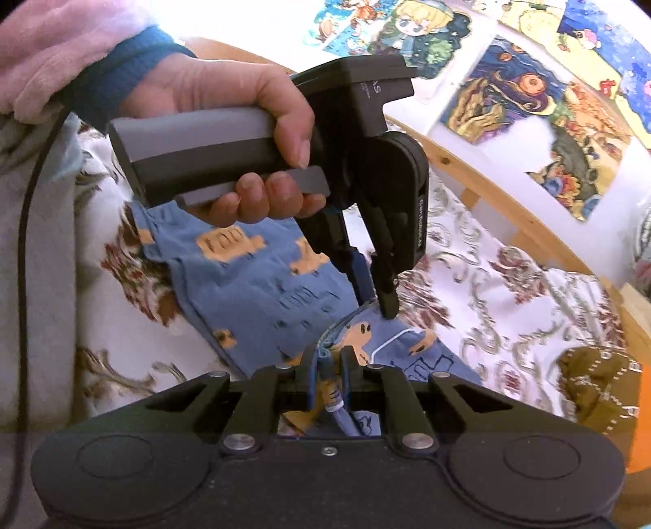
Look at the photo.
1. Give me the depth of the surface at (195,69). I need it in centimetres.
Approximately 11.8 cm
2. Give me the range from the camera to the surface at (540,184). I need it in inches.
Approximately 26.7 in
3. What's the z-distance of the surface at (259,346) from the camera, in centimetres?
Approximately 22.0 cm
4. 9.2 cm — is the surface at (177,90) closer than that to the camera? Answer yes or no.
No
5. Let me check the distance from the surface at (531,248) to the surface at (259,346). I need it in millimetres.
Approximately 777 mm
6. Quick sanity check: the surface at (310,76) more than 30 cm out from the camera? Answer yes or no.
No
